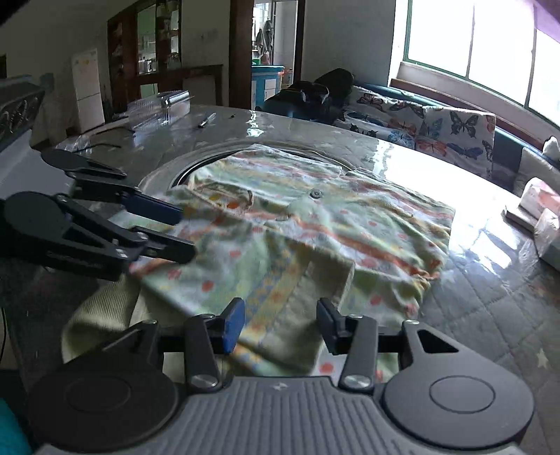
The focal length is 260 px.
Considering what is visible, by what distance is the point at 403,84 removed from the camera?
1777mm

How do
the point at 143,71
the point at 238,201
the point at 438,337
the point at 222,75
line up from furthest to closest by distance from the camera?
the point at 143,71, the point at 222,75, the point at 238,201, the point at 438,337

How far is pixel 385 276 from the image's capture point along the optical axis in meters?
0.191

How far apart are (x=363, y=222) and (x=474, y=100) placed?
263.7 centimetres

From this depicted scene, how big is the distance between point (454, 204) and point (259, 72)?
11.213ft

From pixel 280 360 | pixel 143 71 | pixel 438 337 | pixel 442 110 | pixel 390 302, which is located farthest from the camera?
pixel 143 71

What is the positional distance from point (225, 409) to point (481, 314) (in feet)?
0.766

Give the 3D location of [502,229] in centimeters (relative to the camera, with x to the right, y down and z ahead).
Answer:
(33.2, -2.0, 28.4)

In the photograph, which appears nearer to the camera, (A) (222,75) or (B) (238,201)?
(B) (238,201)

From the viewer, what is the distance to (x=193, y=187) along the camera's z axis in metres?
0.307

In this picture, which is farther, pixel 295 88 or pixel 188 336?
pixel 295 88

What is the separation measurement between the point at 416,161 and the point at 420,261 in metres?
0.320

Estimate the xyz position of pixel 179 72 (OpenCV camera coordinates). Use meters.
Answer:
(-1.120, -1.858, 2.193)

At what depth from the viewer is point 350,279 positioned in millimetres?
190

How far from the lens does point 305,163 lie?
38.6cm

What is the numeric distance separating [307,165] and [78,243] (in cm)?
33.0

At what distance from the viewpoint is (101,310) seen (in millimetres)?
140

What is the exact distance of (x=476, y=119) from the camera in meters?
1.252

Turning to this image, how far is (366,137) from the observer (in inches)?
21.06

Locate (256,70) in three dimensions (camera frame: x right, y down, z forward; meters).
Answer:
(-0.331, -2.249, 2.811)

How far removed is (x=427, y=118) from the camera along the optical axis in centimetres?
144.5

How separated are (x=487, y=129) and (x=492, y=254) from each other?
171.9cm

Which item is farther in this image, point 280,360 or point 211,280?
point 211,280
